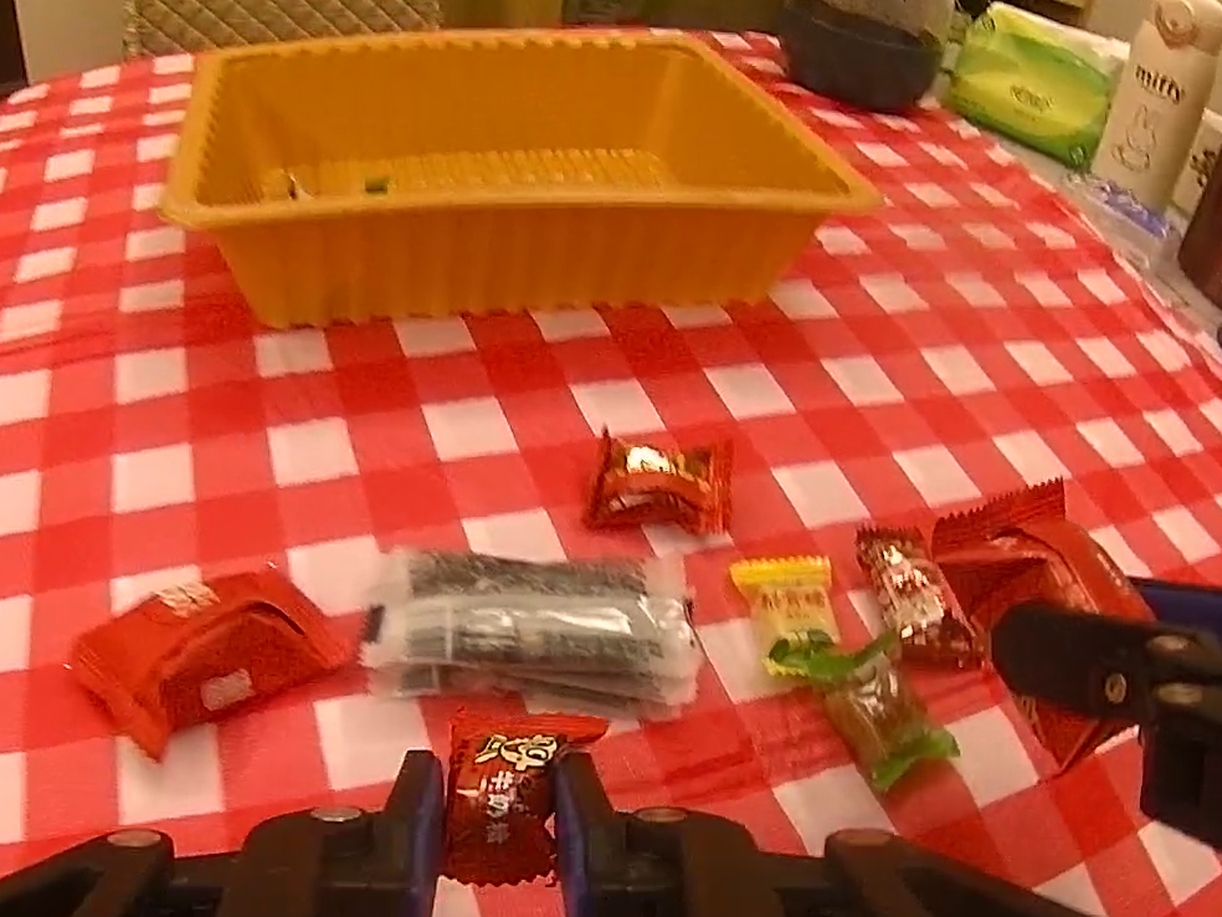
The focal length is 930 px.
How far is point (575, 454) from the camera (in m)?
0.314
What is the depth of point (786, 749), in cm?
23.9
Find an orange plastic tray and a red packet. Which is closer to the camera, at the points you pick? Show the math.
Orange plastic tray: pixel (523, 134), depth ≈ 46.9 cm
Red packet: pixel (191, 650), depth ≈ 22.2 cm
Compare the depths: 22.2 < 46.9
Closer: red packet
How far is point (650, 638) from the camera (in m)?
0.240
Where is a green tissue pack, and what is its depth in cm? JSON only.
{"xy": [1040, 83], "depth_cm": 57.6}
